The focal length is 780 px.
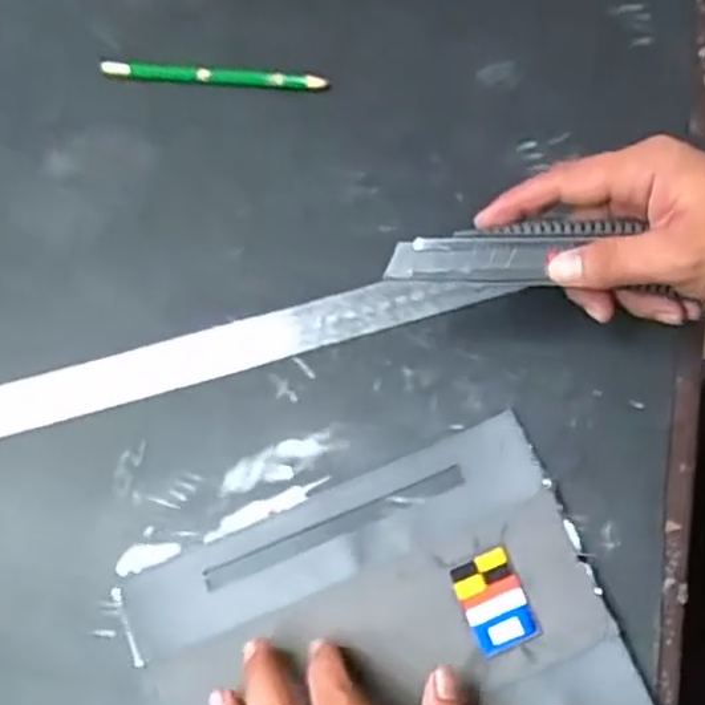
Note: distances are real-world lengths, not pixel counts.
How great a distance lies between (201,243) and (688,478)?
0.312 metres

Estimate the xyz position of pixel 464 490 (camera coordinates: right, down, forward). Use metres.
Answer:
(0.059, 0.072, 0.400)

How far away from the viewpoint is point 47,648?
0.411 metres

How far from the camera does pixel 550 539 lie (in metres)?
0.377

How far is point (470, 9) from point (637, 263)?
0.260 m

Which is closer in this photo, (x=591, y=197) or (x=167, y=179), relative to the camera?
(x=591, y=197)

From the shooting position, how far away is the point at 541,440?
402mm

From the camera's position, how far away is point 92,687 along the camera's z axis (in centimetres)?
39.7

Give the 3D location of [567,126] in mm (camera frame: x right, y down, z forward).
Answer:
(133, -134, 483)

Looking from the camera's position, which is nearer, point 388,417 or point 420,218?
point 388,417

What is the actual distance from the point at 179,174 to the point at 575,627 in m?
0.352

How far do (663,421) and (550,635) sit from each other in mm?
131

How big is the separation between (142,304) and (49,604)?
0.175 meters

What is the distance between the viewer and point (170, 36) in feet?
1.864

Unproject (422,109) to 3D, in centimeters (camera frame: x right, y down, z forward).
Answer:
(4.9, -14.6, 51.3)

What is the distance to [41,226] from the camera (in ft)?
1.744

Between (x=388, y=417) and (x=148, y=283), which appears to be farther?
(x=148, y=283)

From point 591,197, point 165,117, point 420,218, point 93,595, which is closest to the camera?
point 591,197

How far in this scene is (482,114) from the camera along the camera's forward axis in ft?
1.649

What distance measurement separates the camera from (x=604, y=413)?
0.404 m

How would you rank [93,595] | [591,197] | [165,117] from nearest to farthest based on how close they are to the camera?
[591,197] → [93,595] → [165,117]

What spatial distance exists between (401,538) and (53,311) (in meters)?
0.248

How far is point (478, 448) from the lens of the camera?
1.339 feet
